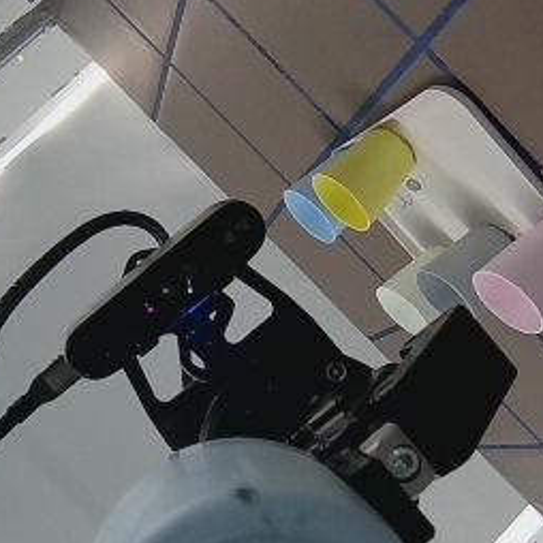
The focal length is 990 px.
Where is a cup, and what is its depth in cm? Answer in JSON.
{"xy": [355, 182], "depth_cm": 97.9}
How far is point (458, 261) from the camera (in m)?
0.966
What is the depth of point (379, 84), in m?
0.939
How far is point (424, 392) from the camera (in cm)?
26.9
